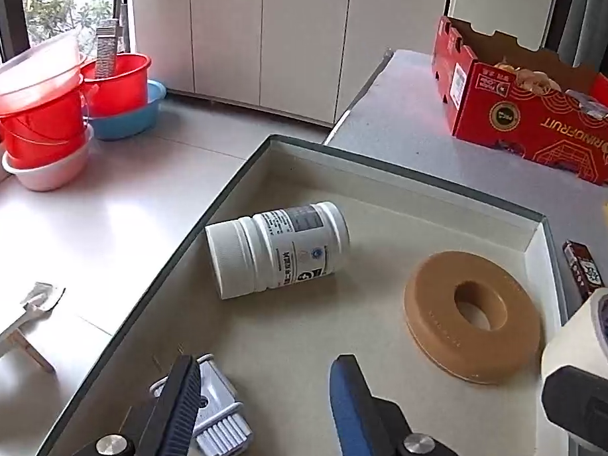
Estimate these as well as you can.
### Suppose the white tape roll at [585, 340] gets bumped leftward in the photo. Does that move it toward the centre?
yes

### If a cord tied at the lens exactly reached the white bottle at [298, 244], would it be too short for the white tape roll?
no

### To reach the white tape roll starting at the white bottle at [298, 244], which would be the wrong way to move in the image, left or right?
left

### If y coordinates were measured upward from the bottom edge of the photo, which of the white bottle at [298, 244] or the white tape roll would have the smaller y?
the white tape roll

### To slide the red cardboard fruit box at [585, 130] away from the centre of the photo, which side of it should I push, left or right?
left

